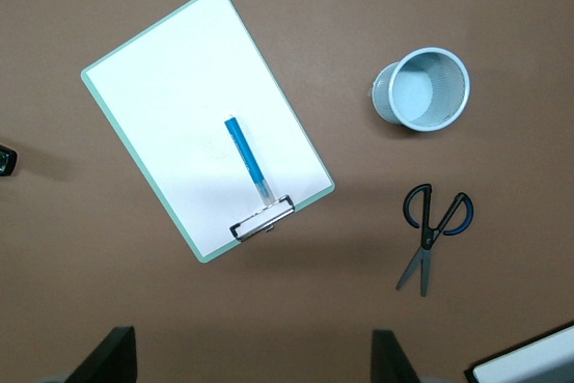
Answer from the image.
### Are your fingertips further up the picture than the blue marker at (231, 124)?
no

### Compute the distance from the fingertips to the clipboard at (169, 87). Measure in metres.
0.445 m

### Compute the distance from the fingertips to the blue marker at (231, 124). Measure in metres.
0.399 m

